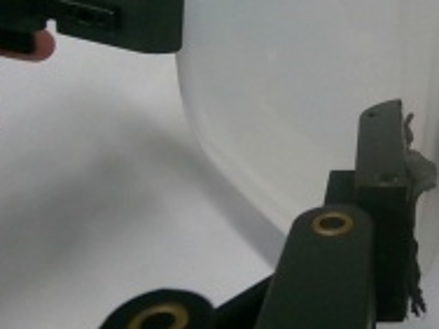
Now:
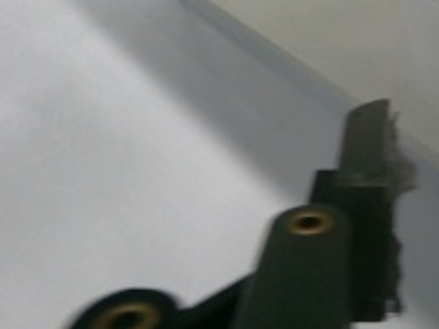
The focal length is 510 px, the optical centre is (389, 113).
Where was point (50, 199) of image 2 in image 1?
[167, 171]
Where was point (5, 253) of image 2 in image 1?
[144, 209]
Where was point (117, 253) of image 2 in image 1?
[217, 199]
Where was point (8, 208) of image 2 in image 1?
[140, 181]
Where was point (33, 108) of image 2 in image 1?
[145, 111]
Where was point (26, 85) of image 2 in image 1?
[137, 96]
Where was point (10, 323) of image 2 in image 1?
[156, 250]
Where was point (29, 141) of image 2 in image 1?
[146, 134]
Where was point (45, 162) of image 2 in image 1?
[159, 147]
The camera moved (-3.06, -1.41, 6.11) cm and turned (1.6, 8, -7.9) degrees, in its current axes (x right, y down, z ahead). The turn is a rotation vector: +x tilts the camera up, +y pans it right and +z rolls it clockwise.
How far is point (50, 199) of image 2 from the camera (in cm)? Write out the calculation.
Same point in image 1: (167, 171)
Lens distortion: small
Corrected for the turn = (167, 171) rotated by (-1.6, -8, 7.9) degrees = (68, 152)
Shift in y = 152 - 199 = -47 px
Pixels from centre = 152 - 113 = 39 px
Depth = (focal length × move down - pixels from centre × move ahead) / shift = (510 × (-1.41) - 39 × 6.11) / (-47) = (-719.1 - 238.29) / (-47) = -957.39 / (-47) = 20.4 cm
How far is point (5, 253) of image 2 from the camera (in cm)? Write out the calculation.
Same point in image 1: (144, 209)
Lens distortion: small
Corrected for the turn = (144, 209) rotated by (-1.6, -8, 7.9) degrees = (35, 190)
Shift in y = 190 - 253 = -63 px
Pixels from centre = 190 - 113 = 77 px
Depth = (focal length × move down - pixels from centre × move ahead) / shift = (510 × (-1.41) - 77 × 6.11) / (-63) = (-719.1 - 470.47) / (-63) = -1189.57 / (-63) = 18.9 cm
